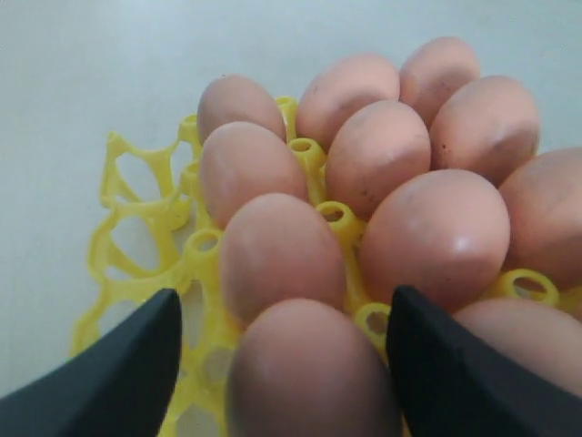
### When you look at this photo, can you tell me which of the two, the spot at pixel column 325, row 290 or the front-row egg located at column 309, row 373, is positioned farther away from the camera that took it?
The spot at pixel column 325, row 290.

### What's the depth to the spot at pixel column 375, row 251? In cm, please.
14.2 centimetres.

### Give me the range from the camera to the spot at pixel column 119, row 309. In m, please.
0.193 metres.

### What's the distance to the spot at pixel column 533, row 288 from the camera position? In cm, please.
14.0 centimetres.

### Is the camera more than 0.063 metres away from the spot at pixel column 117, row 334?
Yep.

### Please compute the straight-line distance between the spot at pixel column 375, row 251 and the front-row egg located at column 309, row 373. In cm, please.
5.6 centimetres.

